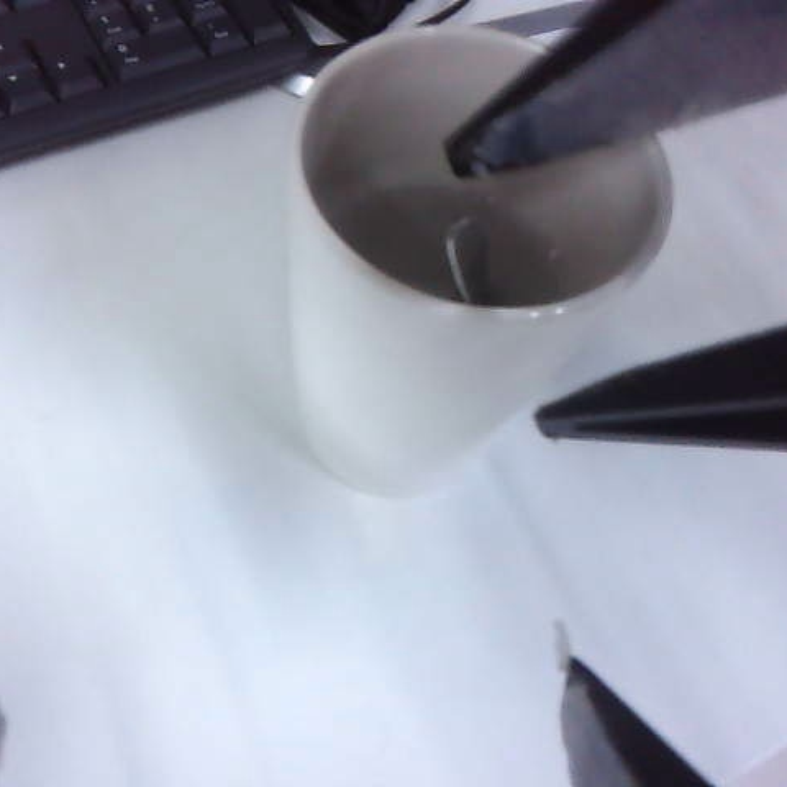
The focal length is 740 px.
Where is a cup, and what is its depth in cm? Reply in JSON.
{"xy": [499, 261], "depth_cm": 22.9}
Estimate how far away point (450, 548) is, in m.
0.249
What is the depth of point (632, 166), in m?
0.170
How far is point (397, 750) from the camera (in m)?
0.220
